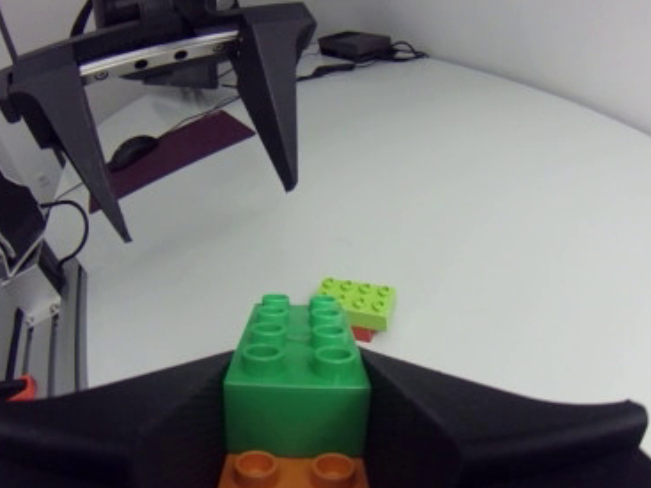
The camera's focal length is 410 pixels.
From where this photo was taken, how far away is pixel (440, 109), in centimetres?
67.6 cm
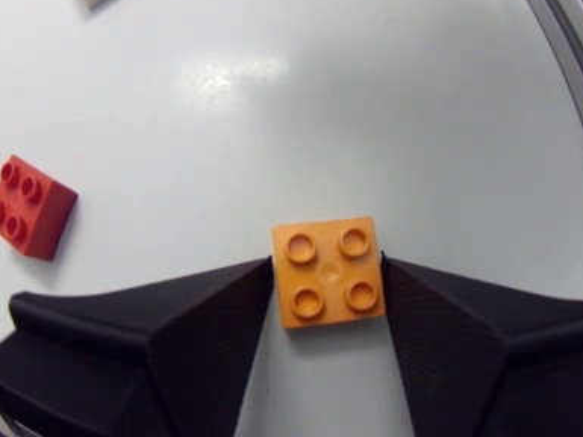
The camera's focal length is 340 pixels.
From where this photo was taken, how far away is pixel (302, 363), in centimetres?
11.4 cm
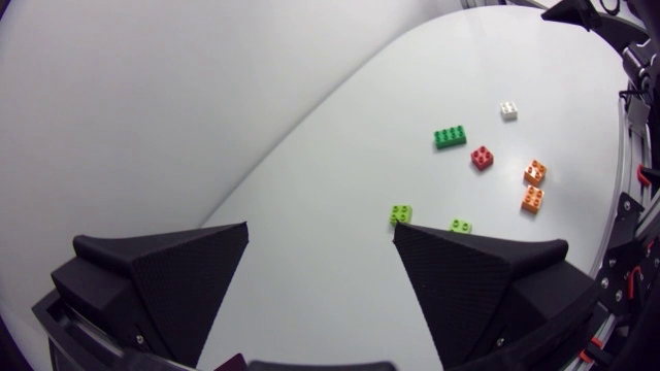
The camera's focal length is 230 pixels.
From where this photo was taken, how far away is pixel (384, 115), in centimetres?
57.2 cm
